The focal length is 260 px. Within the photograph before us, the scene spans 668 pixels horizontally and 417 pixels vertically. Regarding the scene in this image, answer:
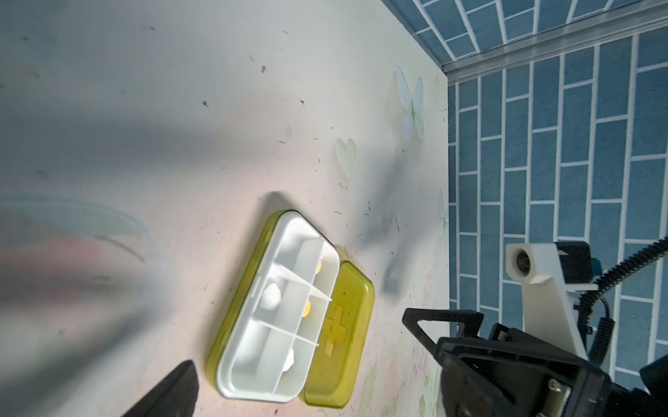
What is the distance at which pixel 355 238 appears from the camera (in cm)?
23.3

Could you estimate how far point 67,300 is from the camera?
80 mm

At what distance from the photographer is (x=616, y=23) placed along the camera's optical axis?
431mm

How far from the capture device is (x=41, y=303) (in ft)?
0.246

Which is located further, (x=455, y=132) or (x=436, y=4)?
(x=455, y=132)

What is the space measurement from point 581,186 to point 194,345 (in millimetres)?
632

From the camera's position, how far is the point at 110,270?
0.090 meters

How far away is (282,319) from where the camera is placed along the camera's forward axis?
14.2 cm

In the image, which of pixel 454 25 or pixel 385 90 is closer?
pixel 385 90

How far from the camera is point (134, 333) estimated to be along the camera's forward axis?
0.313 ft

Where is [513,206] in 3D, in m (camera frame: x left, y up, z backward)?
(-0.362, 0.002, -0.542)

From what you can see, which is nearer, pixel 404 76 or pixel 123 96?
pixel 123 96

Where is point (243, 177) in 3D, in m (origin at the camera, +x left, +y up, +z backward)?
(0.049, 0.015, -0.137)

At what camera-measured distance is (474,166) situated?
1.879 feet

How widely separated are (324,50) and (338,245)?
14.0cm

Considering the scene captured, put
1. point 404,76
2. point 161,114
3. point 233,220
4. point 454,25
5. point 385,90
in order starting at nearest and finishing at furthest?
point 161,114 → point 233,220 → point 385,90 → point 404,76 → point 454,25

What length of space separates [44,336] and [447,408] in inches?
5.29

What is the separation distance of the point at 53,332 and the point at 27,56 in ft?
0.267

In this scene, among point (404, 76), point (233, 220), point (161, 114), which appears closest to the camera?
point (161, 114)

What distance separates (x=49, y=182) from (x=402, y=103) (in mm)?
320

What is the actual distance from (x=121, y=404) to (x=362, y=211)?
0.647 ft

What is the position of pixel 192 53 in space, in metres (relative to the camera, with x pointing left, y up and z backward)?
(0.065, 0.066, -0.115)

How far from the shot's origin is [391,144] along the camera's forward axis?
295mm
